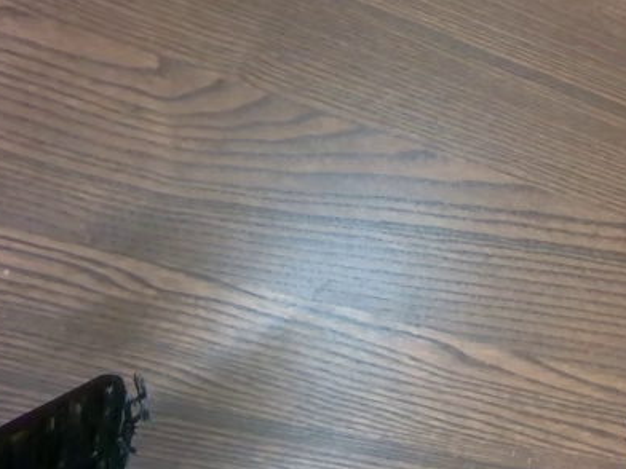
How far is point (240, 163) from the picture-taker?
0.331 meters

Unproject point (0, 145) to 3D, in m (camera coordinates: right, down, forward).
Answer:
(-0.170, -0.050, 0.312)

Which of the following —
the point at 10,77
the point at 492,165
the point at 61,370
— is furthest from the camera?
the point at 492,165

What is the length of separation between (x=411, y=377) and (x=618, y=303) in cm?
17.2

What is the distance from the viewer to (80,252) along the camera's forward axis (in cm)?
31.0

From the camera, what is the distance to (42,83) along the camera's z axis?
12.64 inches

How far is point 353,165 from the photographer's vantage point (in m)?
0.343

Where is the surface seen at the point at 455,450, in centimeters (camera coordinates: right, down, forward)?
(9.2, 13.8, 32.3)

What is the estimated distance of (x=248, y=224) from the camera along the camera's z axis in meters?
0.326

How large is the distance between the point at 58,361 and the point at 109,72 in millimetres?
168

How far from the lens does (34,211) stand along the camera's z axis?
30.9 centimetres

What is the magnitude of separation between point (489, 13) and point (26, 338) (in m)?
0.373

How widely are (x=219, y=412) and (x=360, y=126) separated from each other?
7.76 inches

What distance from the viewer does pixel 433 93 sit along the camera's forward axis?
0.361 m

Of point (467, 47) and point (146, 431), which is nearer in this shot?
point (146, 431)

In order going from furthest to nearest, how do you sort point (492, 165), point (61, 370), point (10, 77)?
point (492, 165) → point (10, 77) → point (61, 370)

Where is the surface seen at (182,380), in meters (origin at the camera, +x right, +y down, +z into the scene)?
(-0.071, 0.082, 0.307)

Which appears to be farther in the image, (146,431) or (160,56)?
(160,56)

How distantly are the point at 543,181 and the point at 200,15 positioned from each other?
0.263 m

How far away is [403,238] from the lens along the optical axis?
340 millimetres

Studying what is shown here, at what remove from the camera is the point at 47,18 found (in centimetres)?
32.8

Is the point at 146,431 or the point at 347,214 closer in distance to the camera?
the point at 146,431

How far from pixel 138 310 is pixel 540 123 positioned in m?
0.304
